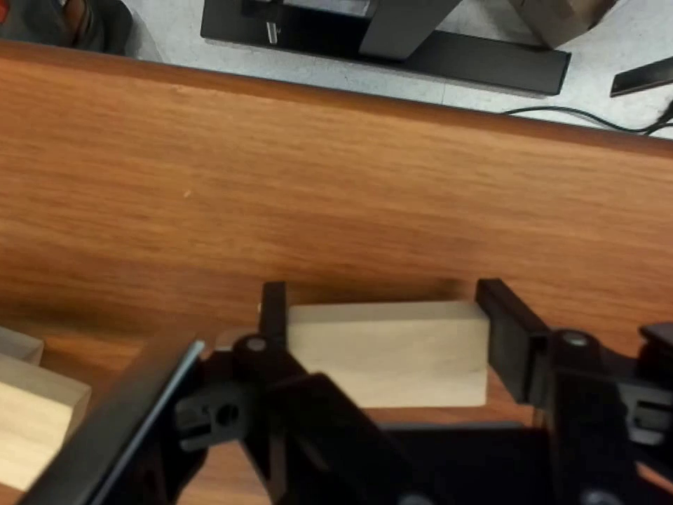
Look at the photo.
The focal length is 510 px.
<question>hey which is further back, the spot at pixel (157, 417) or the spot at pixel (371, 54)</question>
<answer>the spot at pixel (371, 54)</answer>
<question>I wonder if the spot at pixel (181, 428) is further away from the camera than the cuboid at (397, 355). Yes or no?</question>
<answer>no</answer>
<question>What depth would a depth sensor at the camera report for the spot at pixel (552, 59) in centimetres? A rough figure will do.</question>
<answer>roughly 94 centimetres</answer>
